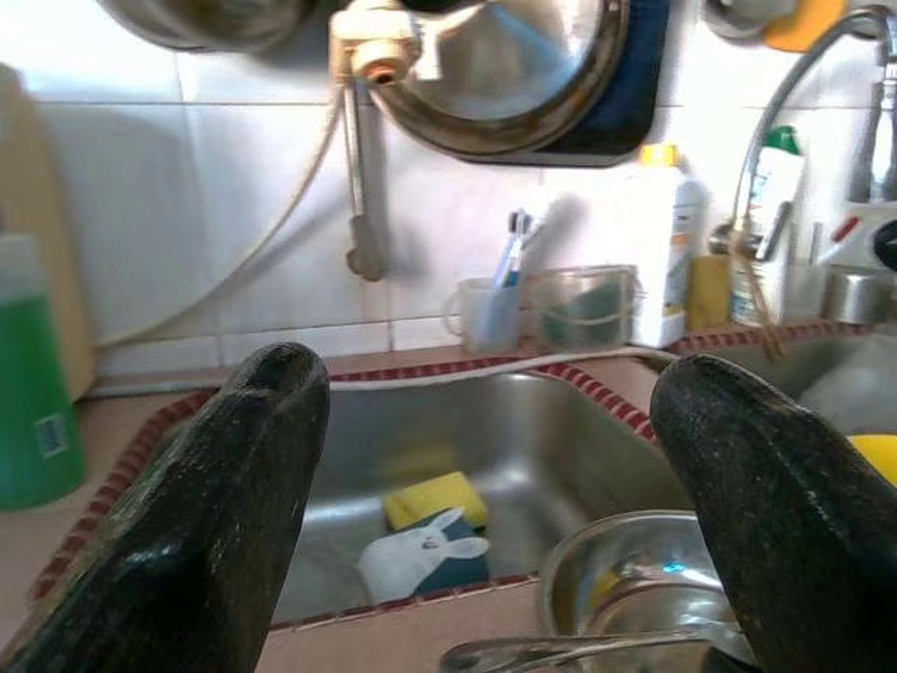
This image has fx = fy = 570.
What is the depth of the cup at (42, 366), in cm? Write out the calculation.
Physical size ≈ 14.8 cm
Opposite edges: (42, 275), (42, 502)
Apparent size = 502 - 275 = 227 px
Depth = focal length × physical size / apparent size = 570 × 14.8 / 227 = 37.2 cm
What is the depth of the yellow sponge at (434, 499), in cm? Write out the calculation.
Physical size ≈ 10.2 cm
Opposite edges: (384, 501), (481, 499)
Apparent size = √((481 - 384)² + (501 - 499)²) = 97 px
Depth = focal length × physical size / apparent size = 570 × 10.2 / 97 = 59.9 cm
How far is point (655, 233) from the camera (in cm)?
62.4
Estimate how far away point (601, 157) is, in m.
0.657
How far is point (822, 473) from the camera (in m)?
0.065
